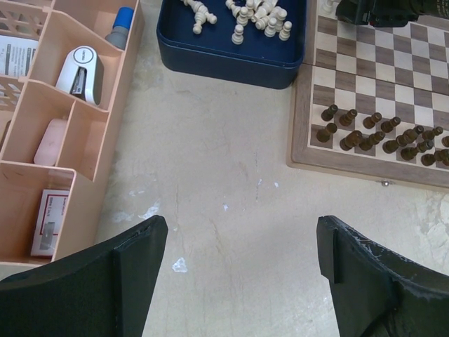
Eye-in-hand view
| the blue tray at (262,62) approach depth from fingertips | 26.8 cm |
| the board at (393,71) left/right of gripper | right |
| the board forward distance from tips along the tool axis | 32.5 cm |
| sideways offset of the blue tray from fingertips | right by 0.9 cm |
